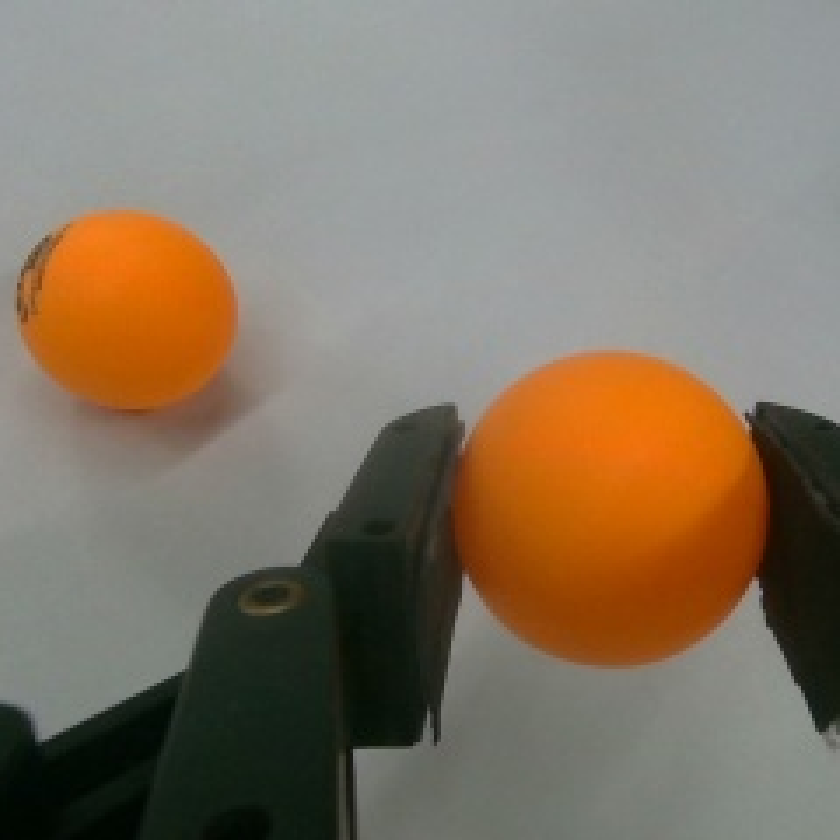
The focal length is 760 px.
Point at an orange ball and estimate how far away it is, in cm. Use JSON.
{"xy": [610, 495], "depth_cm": 7.8}
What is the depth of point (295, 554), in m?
0.16
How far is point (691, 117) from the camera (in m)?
0.30
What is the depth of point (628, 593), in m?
0.08
